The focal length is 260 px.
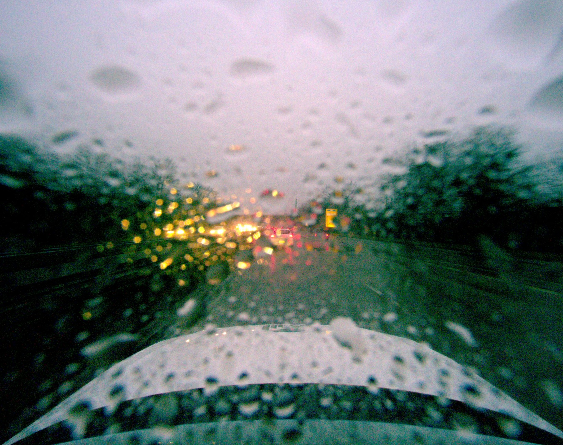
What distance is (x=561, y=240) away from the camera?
56.6 ft

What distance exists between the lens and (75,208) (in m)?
30.8

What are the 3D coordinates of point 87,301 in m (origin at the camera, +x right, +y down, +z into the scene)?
(-2.73, 1.09, 3.57)

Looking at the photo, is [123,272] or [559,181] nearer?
[123,272]

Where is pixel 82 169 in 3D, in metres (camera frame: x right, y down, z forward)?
(-22.11, -5.73, 28.39)

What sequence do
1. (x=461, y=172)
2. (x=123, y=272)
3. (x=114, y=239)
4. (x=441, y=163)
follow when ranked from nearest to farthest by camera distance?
(x=123, y=272) → (x=461, y=172) → (x=441, y=163) → (x=114, y=239)

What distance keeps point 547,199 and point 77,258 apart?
27.3 meters

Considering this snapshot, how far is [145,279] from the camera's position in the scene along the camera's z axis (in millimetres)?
5073

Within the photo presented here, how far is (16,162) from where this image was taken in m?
19.0

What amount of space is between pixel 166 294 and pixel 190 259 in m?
2.09

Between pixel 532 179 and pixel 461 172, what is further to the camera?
pixel 461 172

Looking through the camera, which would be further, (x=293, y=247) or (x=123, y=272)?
(x=293, y=247)

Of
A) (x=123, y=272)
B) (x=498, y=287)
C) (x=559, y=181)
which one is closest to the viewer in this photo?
(x=123, y=272)

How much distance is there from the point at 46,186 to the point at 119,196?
411 inches

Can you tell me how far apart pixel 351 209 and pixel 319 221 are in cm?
780

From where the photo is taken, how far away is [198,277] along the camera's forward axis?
7.59 metres

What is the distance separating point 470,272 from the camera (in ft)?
28.3

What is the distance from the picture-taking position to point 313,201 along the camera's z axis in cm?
6075

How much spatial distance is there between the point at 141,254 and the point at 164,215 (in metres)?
44.6

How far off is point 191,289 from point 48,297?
10.3 ft

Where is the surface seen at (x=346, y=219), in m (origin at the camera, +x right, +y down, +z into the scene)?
(14.91, -0.67, 59.72)

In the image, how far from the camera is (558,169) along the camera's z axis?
696 inches

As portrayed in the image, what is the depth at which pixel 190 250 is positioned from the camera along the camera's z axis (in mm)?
9496
